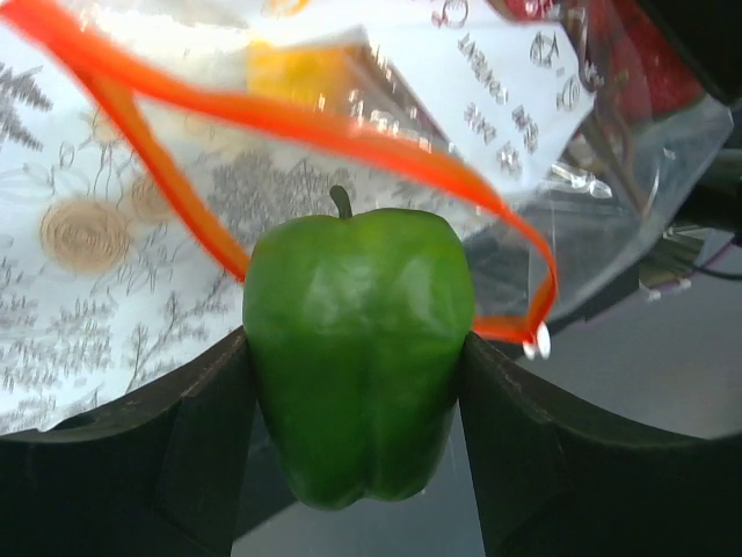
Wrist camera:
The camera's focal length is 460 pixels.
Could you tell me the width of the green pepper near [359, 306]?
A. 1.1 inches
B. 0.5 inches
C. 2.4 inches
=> C. 2.4 inches
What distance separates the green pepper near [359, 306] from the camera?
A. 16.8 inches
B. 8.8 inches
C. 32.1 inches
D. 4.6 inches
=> D. 4.6 inches
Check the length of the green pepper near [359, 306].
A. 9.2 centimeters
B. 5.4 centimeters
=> A. 9.2 centimeters
